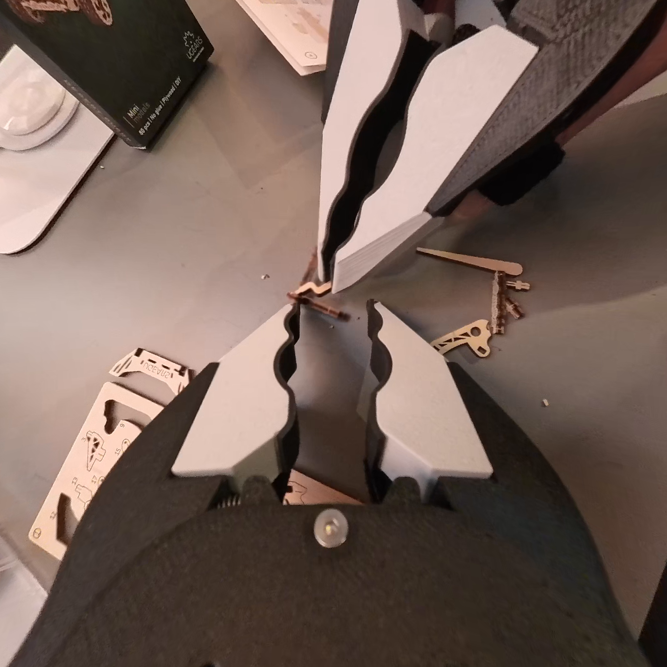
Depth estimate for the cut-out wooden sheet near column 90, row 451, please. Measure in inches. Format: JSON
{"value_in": 6.2}
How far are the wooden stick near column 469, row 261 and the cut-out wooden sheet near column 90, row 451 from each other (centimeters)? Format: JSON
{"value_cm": 23.3}
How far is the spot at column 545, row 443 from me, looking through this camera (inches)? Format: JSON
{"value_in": 5.0}
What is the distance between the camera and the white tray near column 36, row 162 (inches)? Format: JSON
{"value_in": 8.5}
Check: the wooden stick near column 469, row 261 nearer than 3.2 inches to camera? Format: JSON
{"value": false}
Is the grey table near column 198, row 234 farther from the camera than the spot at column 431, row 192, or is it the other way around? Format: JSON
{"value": "grey table near column 198, row 234"}
